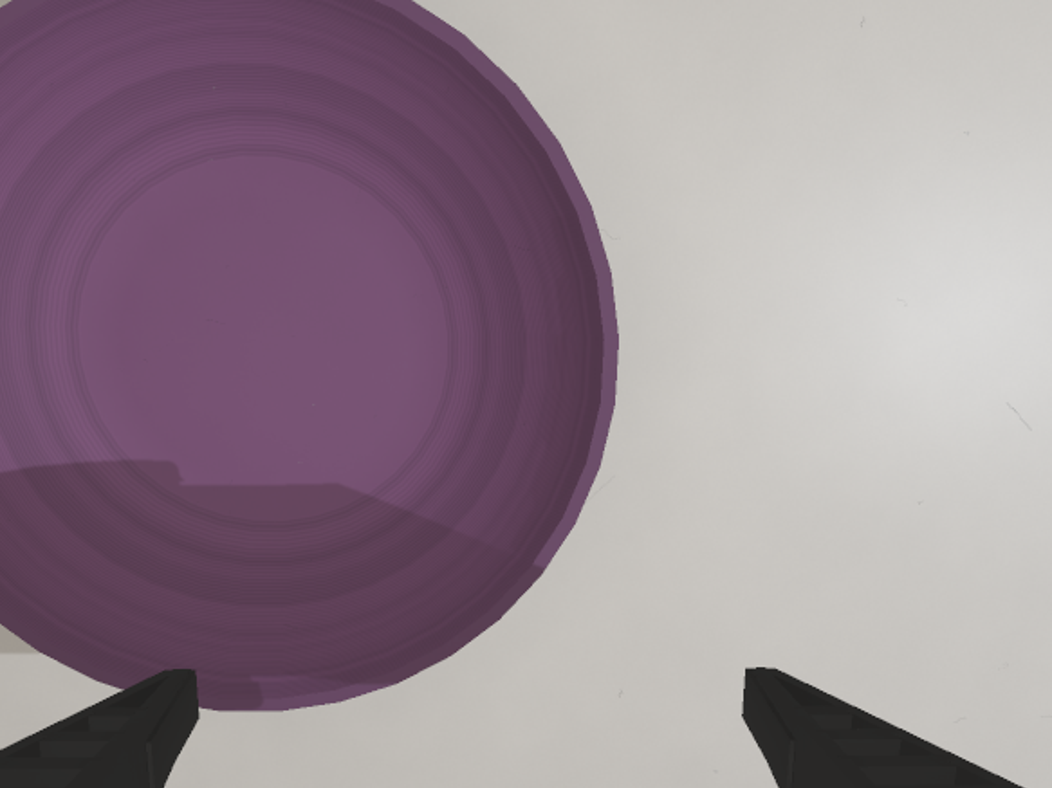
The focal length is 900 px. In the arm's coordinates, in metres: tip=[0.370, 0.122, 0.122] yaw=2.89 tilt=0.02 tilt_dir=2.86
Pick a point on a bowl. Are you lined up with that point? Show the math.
Bowl: pixel (242, 339)
Going straight down, the gripper lands at: (466, 598)
Offset right in the image ≈ -0.050 m
Offset up in the image ≈ 0.054 m
Image right, in the arm's axes = (cos(yaw), sin(yaw)) = (cos(2.89), sin(2.89)) = (-0.969, 0.249)
Image up, in the arm's axes = (-sin(yaw), cos(yaw)) = (-0.249, -0.969)
Move = offset right * image right + offset up * image up = -0.050 * (-0.969, 0.249) + 0.054 * (-0.249, -0.969) = (0.035, -0.065) m
Target = tip + move = (0.370, 0.122) + (0.035, -0.065) = (0.405, 0.057) m
Length of the move = sqrt(0.035^2 + (-0.065)^2) = 0.074 m
Lined up (within 0.02 m)? 0.074 >= 0.02, so no
